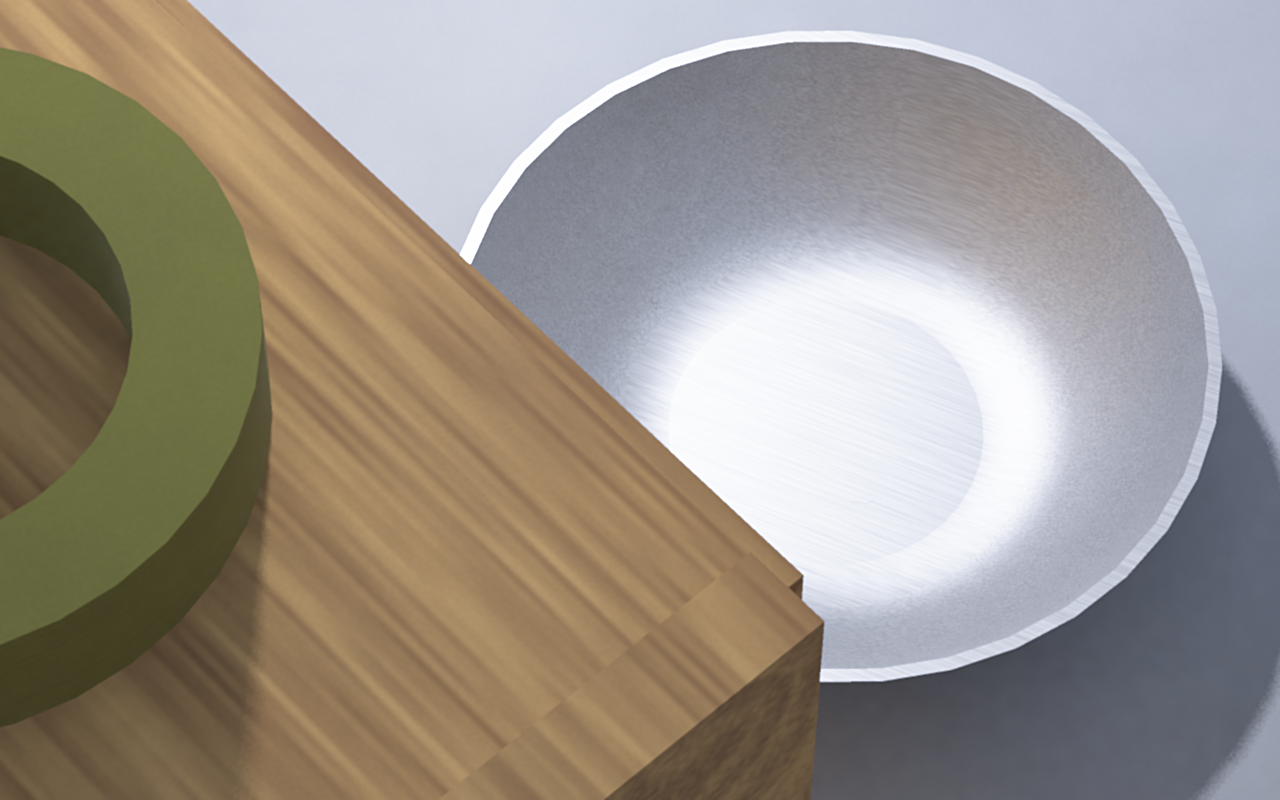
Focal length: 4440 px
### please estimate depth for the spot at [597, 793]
66.8 cm

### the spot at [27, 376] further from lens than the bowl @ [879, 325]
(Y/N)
N

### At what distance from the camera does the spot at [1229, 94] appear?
107.5 cm

